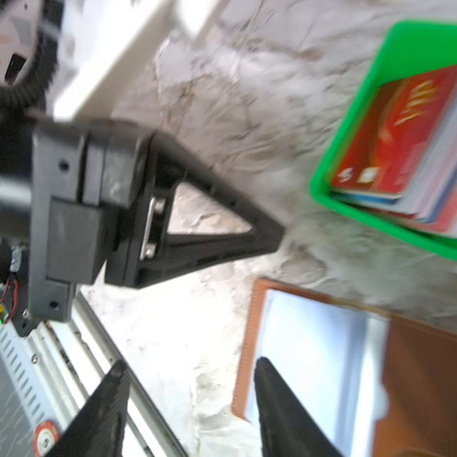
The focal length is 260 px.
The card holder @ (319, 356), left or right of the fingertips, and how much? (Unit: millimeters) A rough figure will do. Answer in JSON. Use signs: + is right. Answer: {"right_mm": 97}
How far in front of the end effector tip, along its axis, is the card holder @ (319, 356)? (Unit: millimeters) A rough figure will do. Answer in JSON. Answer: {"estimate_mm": 68}
